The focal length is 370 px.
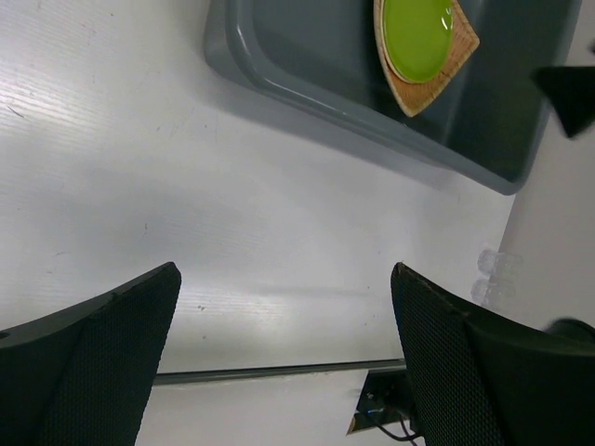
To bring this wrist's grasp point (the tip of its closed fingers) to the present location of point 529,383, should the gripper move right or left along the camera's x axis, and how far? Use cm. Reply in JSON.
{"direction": "right", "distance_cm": 4.4}

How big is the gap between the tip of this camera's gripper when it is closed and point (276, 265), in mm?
343

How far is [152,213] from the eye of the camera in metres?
0.382

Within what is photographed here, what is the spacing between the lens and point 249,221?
0.452 metres

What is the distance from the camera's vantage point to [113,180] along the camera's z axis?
354 millimetres

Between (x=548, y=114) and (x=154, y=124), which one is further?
(x=548, y=114)

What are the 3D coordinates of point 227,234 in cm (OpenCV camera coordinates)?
(-8.4, 1.0, 43.8)

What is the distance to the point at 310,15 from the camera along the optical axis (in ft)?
1.411

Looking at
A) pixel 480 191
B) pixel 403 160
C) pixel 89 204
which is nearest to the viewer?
pixel 89 204

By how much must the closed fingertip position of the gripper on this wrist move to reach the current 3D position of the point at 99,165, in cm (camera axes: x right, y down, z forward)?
(-18.2, -7.4, 19.5)

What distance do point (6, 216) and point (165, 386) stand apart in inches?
9.77

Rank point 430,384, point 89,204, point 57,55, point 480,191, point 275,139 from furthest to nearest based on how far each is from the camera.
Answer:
point 480,191 → point 275,139 → point 89,204 → point 57,55 → point 430,384

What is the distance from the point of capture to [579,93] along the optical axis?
1.064ft

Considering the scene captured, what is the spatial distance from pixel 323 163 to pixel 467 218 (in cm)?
40.6

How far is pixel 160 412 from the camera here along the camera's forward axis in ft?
1.408

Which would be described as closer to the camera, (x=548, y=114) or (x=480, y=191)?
(x=548, y=114)

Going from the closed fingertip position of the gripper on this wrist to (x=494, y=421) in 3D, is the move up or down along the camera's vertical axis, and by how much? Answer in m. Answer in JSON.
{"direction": "down", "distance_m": 0.021}

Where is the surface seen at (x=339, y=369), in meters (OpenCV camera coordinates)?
(0.070, 0.239, 0.607)

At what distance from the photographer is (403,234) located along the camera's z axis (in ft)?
2.089

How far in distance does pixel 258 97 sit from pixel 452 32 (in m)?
0.329

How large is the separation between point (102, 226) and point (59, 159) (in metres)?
0.072

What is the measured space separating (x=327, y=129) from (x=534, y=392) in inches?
18.16

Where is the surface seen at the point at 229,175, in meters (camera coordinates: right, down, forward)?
(-0.079, -0.059, 0.423)

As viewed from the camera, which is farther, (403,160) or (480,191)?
(480,191)

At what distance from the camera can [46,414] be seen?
7.1 cm

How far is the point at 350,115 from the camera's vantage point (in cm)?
32.5

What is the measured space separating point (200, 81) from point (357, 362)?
0.512 m
